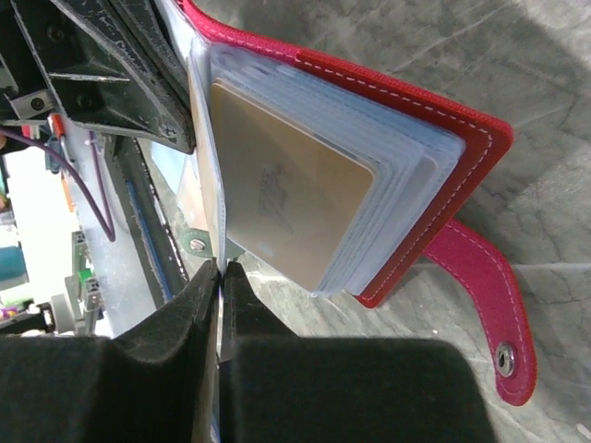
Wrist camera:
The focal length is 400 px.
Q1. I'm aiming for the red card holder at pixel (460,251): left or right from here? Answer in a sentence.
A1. The red card holder at pixel (460,251) lies to the gripper's right.

